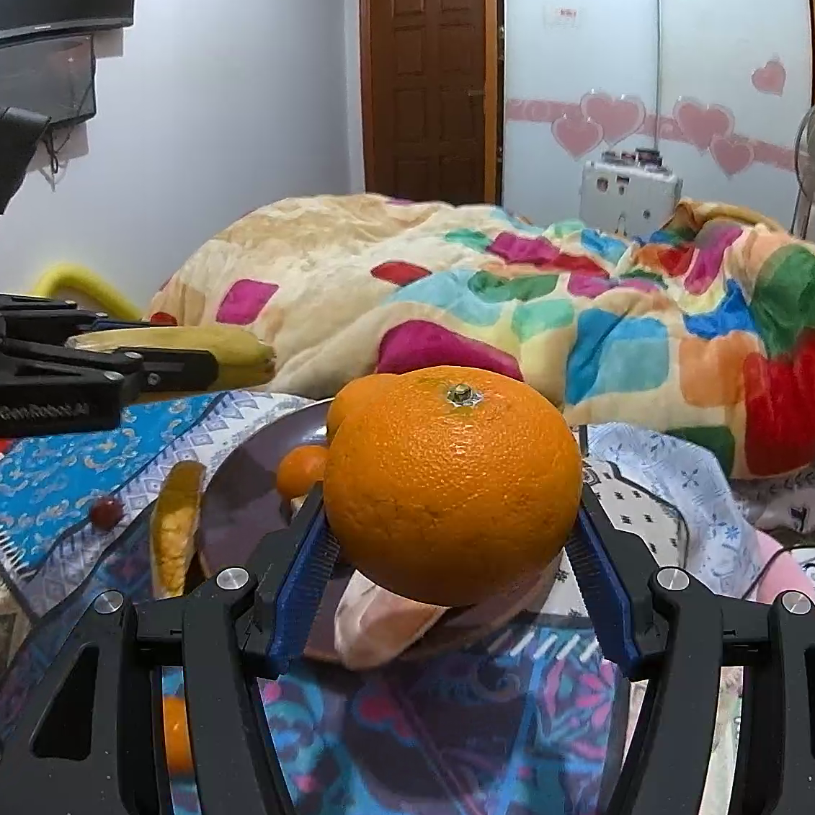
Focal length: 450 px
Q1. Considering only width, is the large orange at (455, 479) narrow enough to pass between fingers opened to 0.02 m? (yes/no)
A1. No

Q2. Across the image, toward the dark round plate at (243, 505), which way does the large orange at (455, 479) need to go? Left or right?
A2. Left

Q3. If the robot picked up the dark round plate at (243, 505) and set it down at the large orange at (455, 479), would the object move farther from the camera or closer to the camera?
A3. Closer

